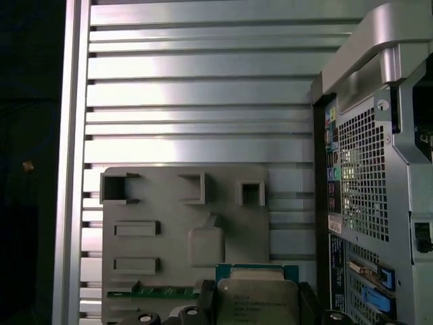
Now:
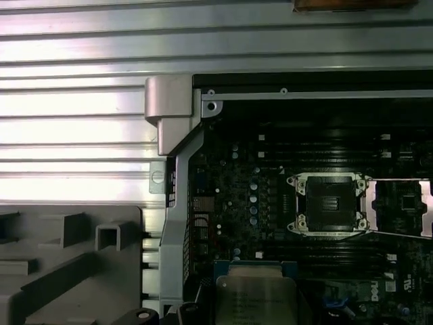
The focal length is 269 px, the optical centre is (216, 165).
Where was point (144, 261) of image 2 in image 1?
[273, 221]
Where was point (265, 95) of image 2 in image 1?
out of view
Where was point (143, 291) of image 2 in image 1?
[272, 252]
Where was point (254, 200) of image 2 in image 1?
hidden
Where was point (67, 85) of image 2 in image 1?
[186, 48]
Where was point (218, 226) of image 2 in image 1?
hidden
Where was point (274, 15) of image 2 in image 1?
out of view
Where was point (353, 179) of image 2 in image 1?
out of view
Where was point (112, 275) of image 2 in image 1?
[240, 236]
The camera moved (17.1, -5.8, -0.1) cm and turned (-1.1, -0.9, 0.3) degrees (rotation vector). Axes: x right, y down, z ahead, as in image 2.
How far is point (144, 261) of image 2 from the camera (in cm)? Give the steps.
Match in image 1: (273, 221)
Lens distortion: small
Corrected for the turn = (273, 221) rotated by (1.1, 0.9, -0.3) degrees = (277, 216)
Shift in x = 277 - 144 = 133 px
Pixels from centre = 277 - 216 = 61 px
Depth = (focal length * move right - pixels from centre * move ahead) / shift = (269 * 17.1 - 61 * (-0.1)) / 133 = (4599.9 - (-6.1)) / 133 = 4606 / 133 = 34.6 cm
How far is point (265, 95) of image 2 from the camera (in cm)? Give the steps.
Match in image 1: out of view, so can't triangulate
Estimated depth: about 18.1 cm
